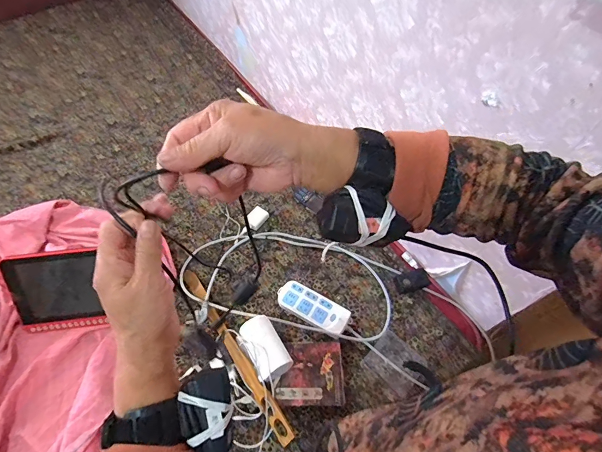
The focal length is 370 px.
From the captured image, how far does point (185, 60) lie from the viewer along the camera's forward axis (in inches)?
56.34

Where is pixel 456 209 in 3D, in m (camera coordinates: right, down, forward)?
(0.134, -0.014, 0.322)

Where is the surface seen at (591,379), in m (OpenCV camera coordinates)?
(0.188, 0.099, 0.242)

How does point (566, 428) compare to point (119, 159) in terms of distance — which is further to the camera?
point (119, 159)

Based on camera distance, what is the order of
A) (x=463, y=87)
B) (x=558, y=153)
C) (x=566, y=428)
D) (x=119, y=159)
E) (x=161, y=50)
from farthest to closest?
1. (x=161, y=50)
2. (x=119, y=159)
3. (x=463, y=87)
4. (x=558, y=153)
5. (x=566, y=428)

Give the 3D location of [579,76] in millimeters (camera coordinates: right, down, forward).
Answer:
(374, -201, 501)

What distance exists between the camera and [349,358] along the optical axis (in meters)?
0.895

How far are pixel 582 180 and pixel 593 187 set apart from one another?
0.016 metres

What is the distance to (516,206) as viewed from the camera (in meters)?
0.307

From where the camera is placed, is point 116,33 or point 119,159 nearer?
point 119,159

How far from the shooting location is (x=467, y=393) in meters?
0.296

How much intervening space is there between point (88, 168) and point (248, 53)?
2.145 ft

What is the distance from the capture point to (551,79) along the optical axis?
531mm

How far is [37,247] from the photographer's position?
1010mm

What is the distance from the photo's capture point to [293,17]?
0.977 metres

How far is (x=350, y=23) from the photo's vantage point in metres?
0.807

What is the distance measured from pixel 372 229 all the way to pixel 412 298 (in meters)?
0.718

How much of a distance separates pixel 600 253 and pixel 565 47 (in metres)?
0.381

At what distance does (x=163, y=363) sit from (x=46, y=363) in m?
0.758

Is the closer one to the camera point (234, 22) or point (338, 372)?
point (338, 372)

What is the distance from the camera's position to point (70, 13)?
5.223 ft

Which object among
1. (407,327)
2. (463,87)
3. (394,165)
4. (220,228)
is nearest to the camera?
(394,165)

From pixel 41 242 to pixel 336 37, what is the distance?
93.9cm
